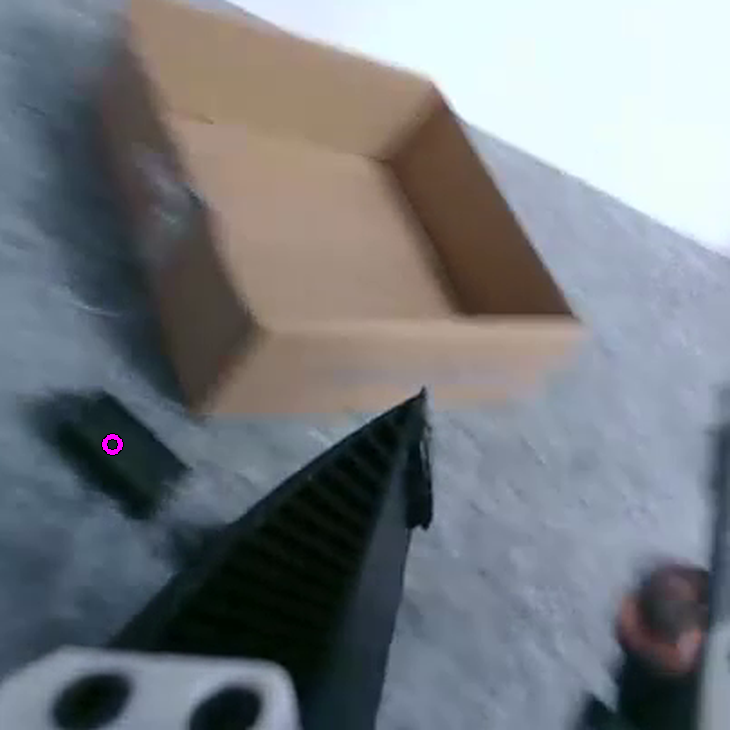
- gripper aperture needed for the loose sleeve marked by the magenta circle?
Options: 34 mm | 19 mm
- 19 mm
